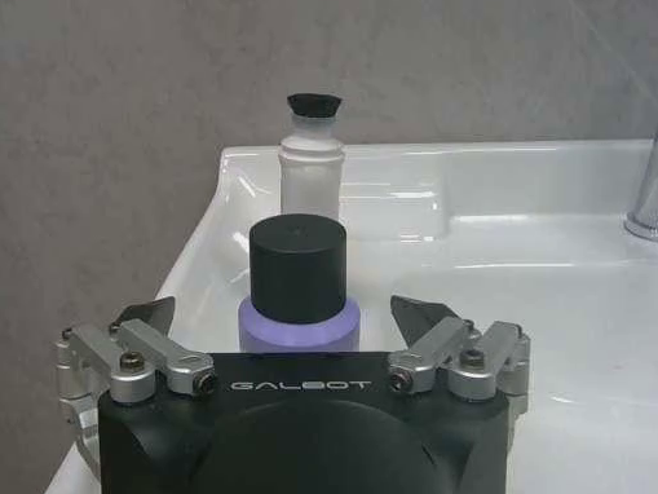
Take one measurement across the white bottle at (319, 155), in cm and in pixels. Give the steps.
Actual span ≈ 3.6 cm
Edge pixels: (280, 152), (343, 158)
Span in the image = √((343 - 280)² + (158 - 152)²) = 63 px
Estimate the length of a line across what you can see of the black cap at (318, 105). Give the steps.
Actual span ≈ 2.8 cm
Edge pixels: (290, 105), (339, 105)
Span in the image = 339 - 290 = 49 px
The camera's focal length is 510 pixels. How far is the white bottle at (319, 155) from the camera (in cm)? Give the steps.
Depth = focal length × actual span / span in the image = 510 × 3.6 / 63 = 29.1 cm
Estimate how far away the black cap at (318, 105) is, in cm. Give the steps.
Depth = focal length × actual span / span in the image = 510 × 2.8 / 49 = 29.1 cm
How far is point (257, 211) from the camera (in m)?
0.478
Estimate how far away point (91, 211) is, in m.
0.566
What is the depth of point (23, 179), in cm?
56.2
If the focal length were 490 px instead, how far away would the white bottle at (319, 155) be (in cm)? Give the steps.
Depth = focal length × actual span / span in the image = 490 × 3.6 / 63 = 28.0 cm
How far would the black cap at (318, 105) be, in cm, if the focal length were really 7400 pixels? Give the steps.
Depth = focal length × actual span / span in the image = 7400 × 2.8 / 49 = 422.9 cm
